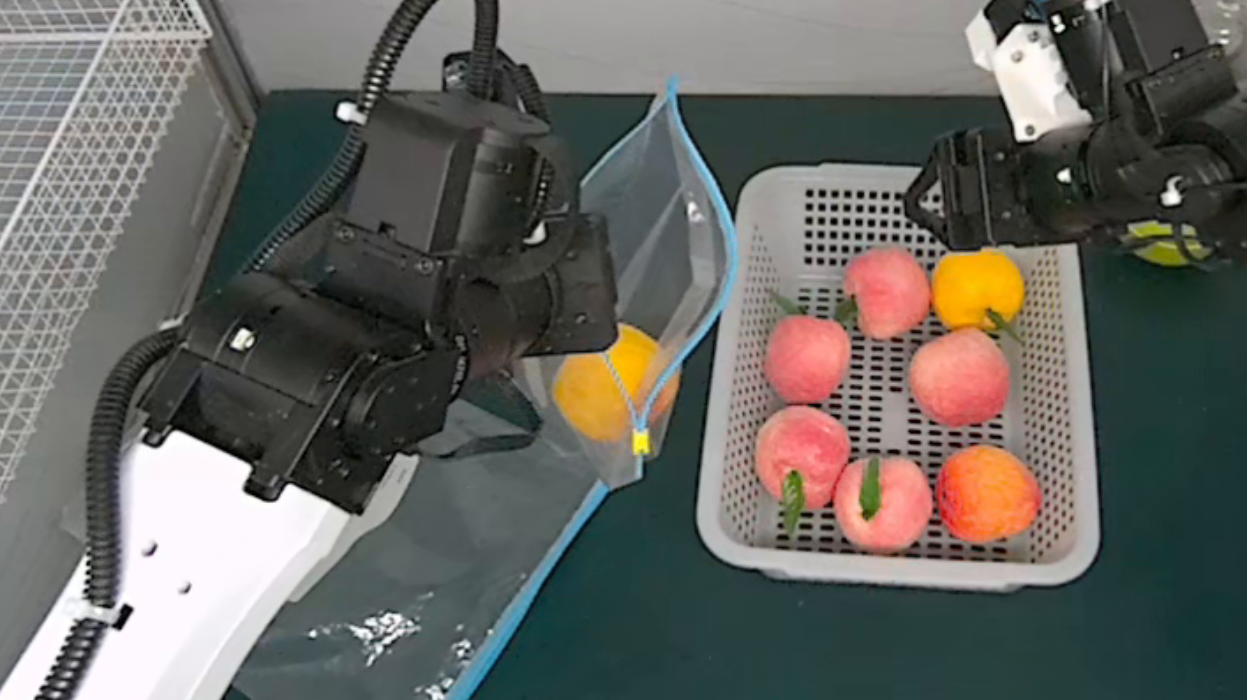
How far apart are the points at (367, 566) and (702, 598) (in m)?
0.240
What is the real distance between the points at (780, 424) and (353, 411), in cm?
51.8
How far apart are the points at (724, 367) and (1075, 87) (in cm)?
39.4
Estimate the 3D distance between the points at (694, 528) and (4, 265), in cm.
42.4
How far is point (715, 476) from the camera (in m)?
0.872
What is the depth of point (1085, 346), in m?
0.936
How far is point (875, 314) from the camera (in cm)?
101.4
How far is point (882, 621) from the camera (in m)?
0.910
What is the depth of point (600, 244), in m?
0.605
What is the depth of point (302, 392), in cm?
43.7
